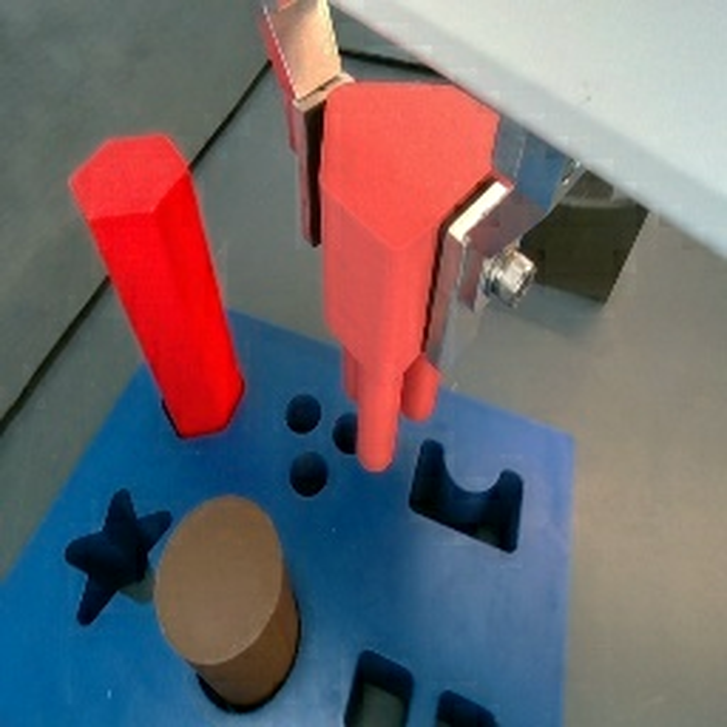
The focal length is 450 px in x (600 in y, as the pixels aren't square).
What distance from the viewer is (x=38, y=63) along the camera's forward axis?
0.329 meters

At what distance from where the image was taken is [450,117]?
0.132 m

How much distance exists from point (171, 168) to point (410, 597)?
158mm

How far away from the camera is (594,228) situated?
0.305 metres

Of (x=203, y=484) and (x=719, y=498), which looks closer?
(x=203, y=484)

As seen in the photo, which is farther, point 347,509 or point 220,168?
point 220,168

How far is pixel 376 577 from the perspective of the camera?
191 mm

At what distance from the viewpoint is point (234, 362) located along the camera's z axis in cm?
22.5

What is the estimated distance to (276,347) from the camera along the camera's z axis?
252 mm

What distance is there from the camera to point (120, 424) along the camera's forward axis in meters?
0.229

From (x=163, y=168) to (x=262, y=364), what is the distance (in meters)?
0.104

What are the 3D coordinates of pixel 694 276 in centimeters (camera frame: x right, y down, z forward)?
(27.1, -5.4, 35.1)

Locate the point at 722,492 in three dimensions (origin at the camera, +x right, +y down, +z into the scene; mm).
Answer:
(220, 57, 263)

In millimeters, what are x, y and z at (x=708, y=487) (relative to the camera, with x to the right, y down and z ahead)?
(213, 54, 265)

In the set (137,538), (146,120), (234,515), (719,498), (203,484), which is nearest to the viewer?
(234,515)

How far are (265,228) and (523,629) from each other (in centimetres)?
29.8

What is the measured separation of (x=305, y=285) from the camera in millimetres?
347

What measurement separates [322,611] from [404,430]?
7.7cm

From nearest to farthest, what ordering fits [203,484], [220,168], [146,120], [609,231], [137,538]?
[203,484] → [137,538] → [609,231] → [146,120] → [220,168]

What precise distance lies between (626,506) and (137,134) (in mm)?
422

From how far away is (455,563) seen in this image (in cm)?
19.4

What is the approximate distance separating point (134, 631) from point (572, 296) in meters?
0.327

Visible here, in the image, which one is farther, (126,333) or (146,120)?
(146,120)
